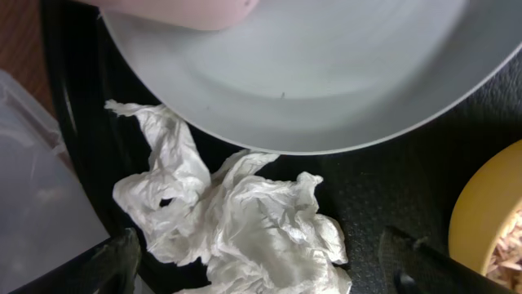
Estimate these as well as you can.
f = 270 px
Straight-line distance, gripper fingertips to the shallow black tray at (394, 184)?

About 7.5 centimeters

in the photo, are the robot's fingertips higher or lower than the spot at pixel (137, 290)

Higher

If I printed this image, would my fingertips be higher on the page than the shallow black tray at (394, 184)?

No

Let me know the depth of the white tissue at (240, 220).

About 11.9 centimeters

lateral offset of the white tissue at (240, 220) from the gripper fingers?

Left: 0.9 centimeters

